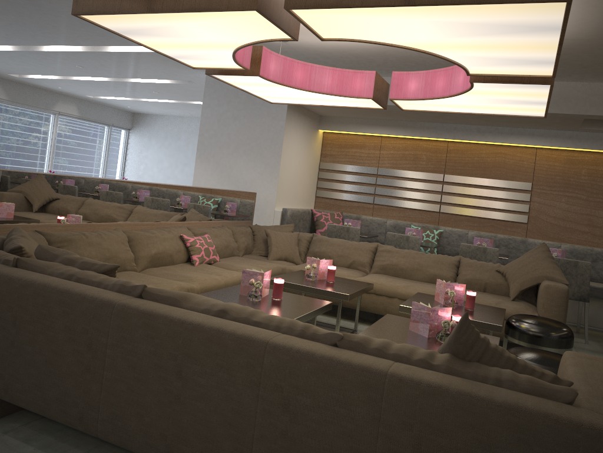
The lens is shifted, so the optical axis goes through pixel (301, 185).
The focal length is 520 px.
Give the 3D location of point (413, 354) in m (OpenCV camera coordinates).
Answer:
(0.34, 0.52, 1.61)

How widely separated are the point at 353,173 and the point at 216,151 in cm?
195

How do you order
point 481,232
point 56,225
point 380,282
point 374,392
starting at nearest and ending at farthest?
point 374,392, point 56,225, point 380,282, point 481,232

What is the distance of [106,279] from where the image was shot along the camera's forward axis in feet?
6.95

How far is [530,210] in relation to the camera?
21.2 ft

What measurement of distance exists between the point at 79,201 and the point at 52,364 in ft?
6.00

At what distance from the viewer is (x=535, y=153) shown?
21.2 feet

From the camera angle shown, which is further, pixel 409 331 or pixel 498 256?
pixel 498 256

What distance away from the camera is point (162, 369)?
5.80 ft

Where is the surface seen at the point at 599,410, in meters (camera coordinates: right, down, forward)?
(0.79, 0.60, 1.38)

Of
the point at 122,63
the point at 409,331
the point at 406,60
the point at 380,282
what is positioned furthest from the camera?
the point at 122,63

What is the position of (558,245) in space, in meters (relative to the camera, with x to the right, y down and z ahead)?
(3.04, 0.71, 6.16)

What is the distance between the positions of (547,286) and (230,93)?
4414 millimetres

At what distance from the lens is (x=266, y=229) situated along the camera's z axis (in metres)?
5.15

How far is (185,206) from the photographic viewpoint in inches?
186

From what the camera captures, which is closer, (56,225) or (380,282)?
(56,225)

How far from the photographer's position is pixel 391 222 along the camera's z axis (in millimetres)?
6957

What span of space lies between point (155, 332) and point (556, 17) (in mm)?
1930

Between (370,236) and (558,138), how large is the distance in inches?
99.6

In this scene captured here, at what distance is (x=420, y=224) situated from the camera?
6.82 m

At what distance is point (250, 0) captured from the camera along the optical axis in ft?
7.82

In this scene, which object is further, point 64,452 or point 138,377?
point 64,452

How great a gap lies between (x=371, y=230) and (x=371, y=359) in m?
5.54
